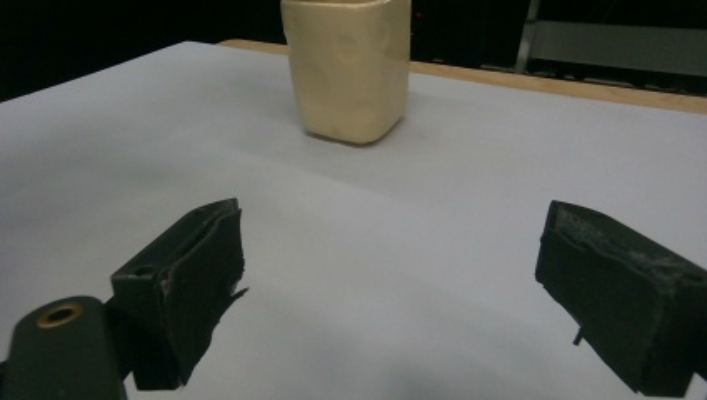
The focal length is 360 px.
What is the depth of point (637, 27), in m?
1.294
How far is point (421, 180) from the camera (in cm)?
26.6
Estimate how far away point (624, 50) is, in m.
1.355
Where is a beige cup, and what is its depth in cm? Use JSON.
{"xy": [347, 35], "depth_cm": 24.9}
